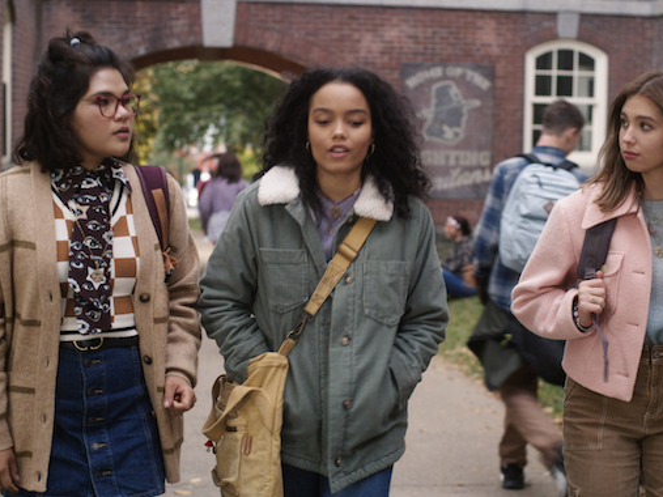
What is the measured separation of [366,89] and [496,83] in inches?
534

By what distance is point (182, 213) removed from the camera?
317 centimetres

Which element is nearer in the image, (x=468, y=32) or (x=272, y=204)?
(x=272, y=204)

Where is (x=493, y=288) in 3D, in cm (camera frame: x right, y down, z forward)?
(84, 21, 525)

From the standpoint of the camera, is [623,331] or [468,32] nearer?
[623,331]

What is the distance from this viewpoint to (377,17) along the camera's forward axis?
15612 mm

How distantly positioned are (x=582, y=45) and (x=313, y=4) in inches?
180

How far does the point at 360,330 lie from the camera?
9.52 feet

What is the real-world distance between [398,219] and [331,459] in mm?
736

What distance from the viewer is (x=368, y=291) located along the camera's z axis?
292cm

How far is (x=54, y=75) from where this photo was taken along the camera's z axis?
2.94m

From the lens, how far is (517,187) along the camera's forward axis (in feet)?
16.9

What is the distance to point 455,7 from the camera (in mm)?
15798

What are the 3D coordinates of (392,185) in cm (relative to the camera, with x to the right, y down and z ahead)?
(19, -19, 304)

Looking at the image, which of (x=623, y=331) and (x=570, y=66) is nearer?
(x=623, y=331)

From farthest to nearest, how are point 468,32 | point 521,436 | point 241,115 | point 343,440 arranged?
point 241,115 > point 468,32 > point 521,436 > point 343,440

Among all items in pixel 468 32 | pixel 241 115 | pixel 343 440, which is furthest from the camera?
pixel 241 115

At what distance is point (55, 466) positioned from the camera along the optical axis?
2.93 metres

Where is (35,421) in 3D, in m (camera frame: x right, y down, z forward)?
(-0.83, 0.49, 2.86)

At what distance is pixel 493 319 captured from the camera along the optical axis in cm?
518

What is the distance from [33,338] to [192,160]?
57.5 metres

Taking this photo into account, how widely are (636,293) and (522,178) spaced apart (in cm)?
204

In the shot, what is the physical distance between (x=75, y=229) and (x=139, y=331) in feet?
1.14
